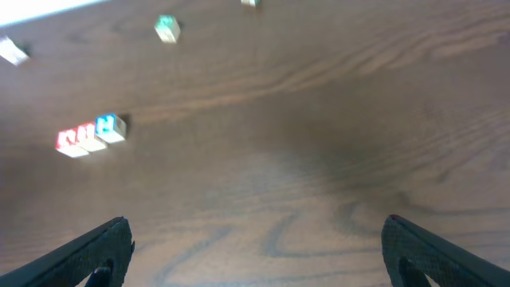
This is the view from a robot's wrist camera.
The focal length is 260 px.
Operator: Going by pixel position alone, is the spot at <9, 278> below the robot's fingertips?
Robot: Yes.
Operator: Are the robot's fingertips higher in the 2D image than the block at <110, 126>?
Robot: No.
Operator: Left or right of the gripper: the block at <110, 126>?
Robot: Looks like left.
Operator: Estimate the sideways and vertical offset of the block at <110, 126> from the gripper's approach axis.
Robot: Go 8.2 inches left and 2.5 inches down.
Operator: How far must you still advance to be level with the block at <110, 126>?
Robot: About 10.9 inches along the axis.
